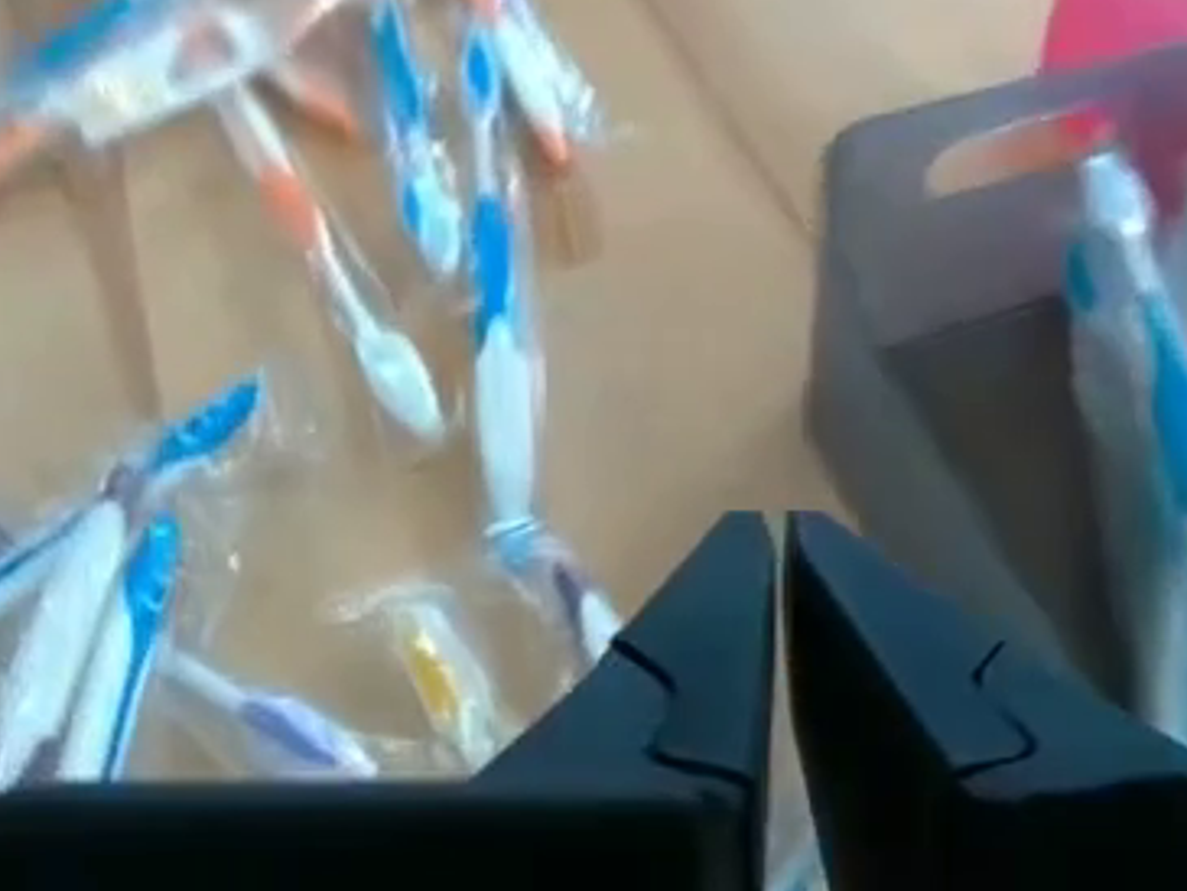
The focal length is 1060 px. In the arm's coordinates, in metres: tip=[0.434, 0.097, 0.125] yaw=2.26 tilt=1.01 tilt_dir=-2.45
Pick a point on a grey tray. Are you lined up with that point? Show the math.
Grey tray: at (957, 421)
Spot straight below the gripper: (745, 868)
Gap right in the image: about 0.058 m
Gap up in the image: about 0.113 m
Image right, in the arm's axes = (cos(yaw), sin(yaw)) = (cos(2.26), sin(2.26)) = (-0.636, 0.772)
Image up, in the arm's axes = (-sin(yaw), cos(yaw)) = (-0.772, -0.636)
Move = gap right * image right + gap up * image up = 0.058 * (-0.636, 0.772) + 0.113 * (-0.772, -0.636) = (-0.124, -0.027) m
Target = tip + move = (0.434, 0.097) + (-0.124, -0.027) = (0.310, 0.070) m
Length of the move = sqrt((-0.124)^2 + (-0.027)^2) = 0.127 m
Lined up (within 0.02 m)? 0.127 >= 0.02, so no
